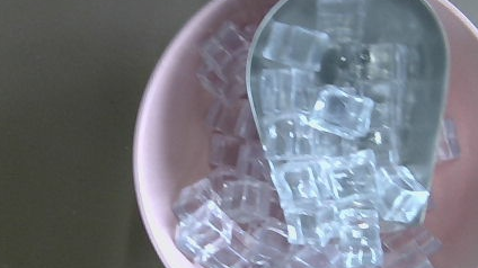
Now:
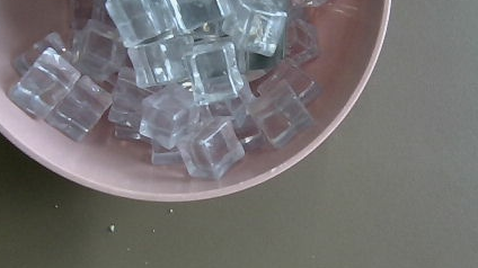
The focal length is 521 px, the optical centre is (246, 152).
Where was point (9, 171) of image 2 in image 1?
out of view
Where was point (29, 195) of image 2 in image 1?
out of view
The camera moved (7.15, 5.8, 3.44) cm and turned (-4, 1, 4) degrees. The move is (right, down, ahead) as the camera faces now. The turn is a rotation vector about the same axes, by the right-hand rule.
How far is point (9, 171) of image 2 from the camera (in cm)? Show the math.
In image 1: out of view, so can't triangulate
Depth ≈ 31.5 cm
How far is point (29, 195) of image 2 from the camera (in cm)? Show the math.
In image 1: out of view, so can't triangulate
Depth ≈ 31.8 cm
